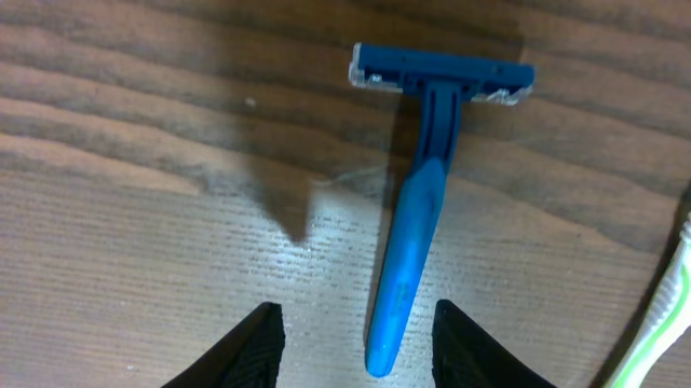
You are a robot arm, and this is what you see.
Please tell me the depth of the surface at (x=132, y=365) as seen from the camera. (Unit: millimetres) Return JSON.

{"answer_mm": 145}

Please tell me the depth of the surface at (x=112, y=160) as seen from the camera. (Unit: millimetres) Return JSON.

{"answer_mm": 103}

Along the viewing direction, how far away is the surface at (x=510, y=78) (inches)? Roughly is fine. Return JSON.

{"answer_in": 3}

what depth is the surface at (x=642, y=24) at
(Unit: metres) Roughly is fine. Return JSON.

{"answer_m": 0.08}

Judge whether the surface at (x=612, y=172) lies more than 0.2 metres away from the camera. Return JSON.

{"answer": false}

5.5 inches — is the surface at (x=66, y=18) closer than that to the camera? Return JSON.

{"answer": true}

